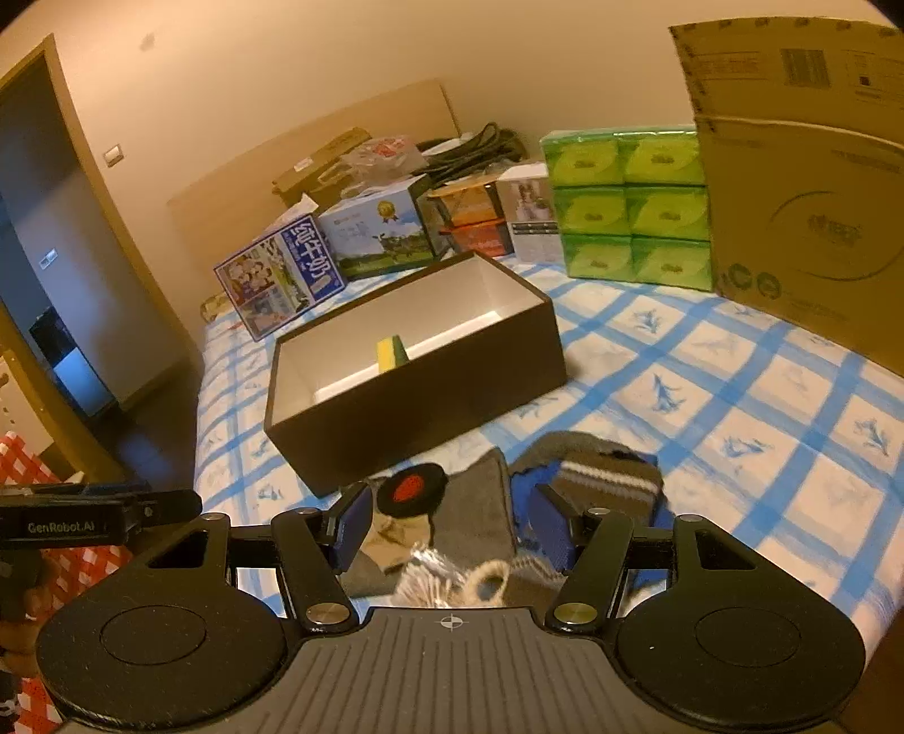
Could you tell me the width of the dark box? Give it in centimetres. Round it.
34

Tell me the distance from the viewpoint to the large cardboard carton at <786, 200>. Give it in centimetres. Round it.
34

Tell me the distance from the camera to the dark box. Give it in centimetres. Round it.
44

